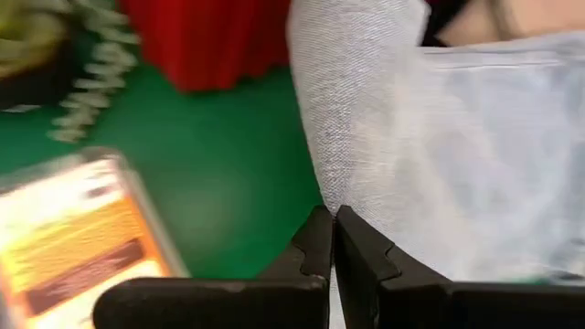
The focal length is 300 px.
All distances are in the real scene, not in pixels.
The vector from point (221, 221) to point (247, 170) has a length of 4.6 centimeters.
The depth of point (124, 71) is 23.1 centimeters.
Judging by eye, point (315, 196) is 25.7 centimeters from the camera.
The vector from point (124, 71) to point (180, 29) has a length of 8.8 centimeters.
